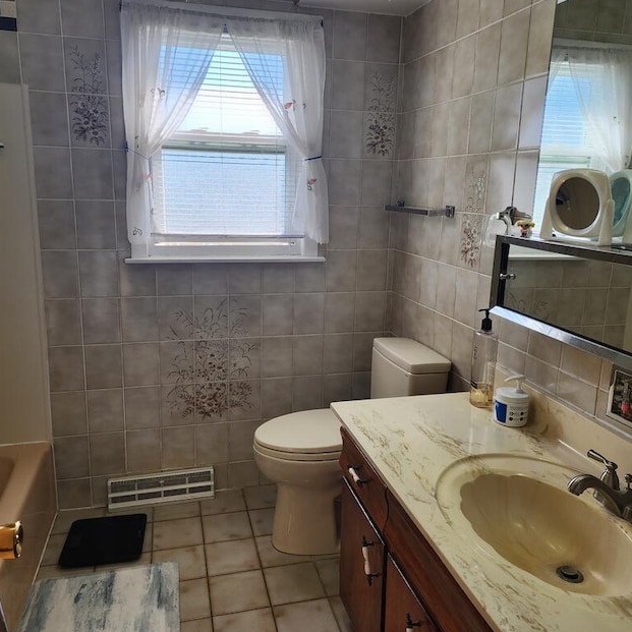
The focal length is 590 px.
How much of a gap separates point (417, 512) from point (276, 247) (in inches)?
67.5

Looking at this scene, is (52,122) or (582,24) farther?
(52,122)

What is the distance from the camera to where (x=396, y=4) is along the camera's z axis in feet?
8.30

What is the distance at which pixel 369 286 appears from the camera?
293 cm

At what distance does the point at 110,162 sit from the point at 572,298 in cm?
192

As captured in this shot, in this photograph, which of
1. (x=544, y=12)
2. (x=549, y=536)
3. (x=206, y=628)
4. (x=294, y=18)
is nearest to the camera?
(x=549, y=536)

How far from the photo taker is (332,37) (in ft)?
8.64

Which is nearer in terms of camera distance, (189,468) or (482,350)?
(482,350)

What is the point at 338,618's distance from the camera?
2122 mm

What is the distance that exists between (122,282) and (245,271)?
0.55m

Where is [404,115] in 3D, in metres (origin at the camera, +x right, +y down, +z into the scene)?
(0.41, -0.94, 2.75)

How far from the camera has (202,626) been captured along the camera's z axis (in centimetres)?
207

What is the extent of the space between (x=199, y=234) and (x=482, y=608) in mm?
2031

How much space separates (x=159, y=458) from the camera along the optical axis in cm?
285

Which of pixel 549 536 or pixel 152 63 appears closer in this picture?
pixel 549 536

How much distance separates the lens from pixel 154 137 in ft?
8.10

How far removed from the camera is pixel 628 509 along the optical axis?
4.26ft

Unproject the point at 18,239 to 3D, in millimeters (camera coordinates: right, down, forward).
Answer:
(-1256, -323, 2482)

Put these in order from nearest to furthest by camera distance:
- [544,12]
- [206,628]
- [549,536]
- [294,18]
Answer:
[549,536]
[544,12]
[206,628]
[294,18]

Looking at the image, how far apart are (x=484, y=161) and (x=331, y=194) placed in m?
0.87

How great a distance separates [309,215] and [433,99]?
725mm

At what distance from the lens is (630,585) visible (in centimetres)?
115

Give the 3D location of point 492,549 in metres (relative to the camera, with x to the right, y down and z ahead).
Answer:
(0.36, 0.48, 1.20)
